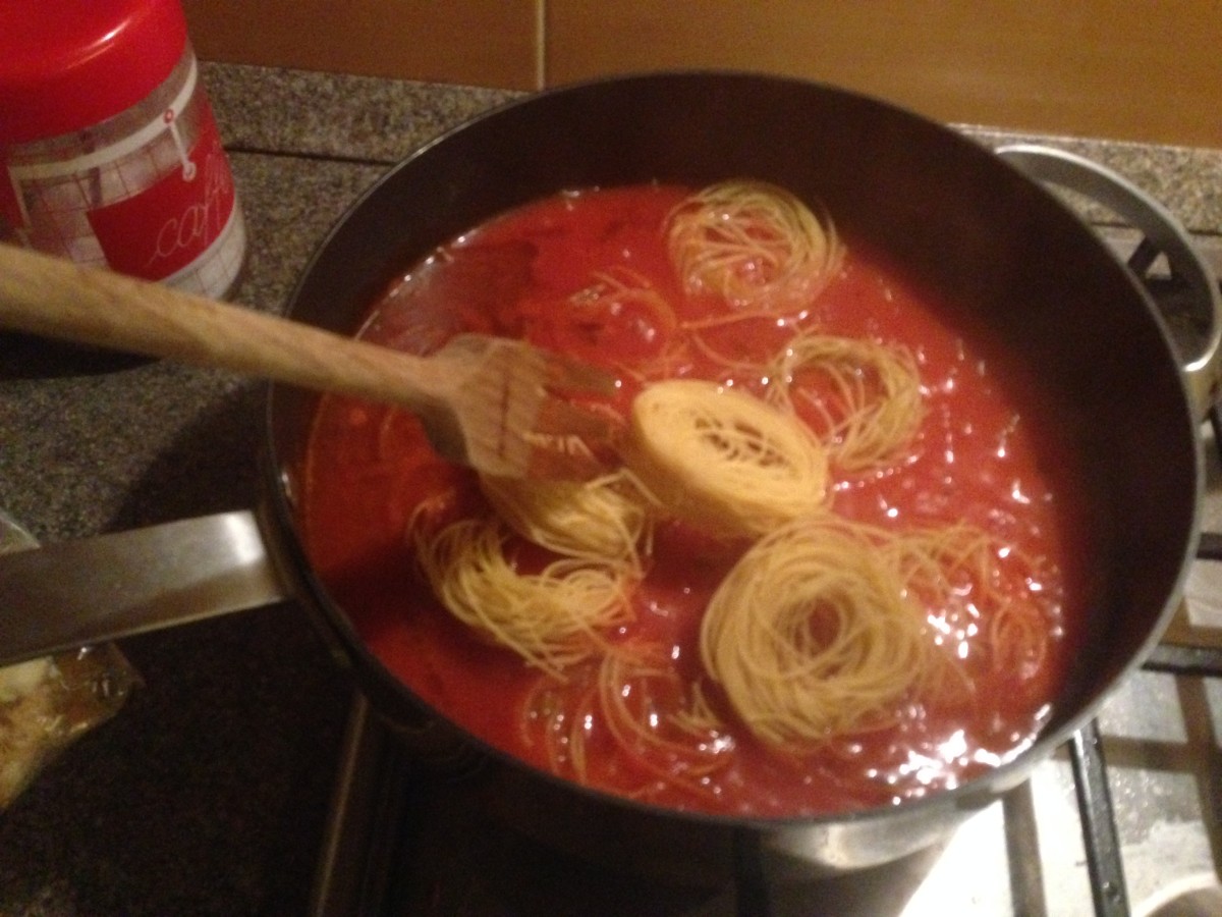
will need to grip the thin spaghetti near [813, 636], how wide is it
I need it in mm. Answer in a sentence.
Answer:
The real-world width of the thin spaghetti near [813, 636] is close to 61 millimetres.
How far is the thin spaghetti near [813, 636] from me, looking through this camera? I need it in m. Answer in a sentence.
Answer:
The distance from the camera to the thin spaghetti near [813, 636] is 0.491 metres.
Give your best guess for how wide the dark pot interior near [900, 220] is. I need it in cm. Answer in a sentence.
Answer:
Edge to edge, the dark pot interior near [900, 220] spans 25.3 centimetres.
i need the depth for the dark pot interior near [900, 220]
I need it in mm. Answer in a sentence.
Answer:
The range from the camera to the dark pot interior near [900, 220] is 548 millimetres.
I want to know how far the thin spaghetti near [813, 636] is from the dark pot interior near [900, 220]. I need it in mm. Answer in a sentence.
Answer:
The distance from the thin spaghetti near [813, 636] to the dark pot interior near [900, 220] is 141 millimetres.
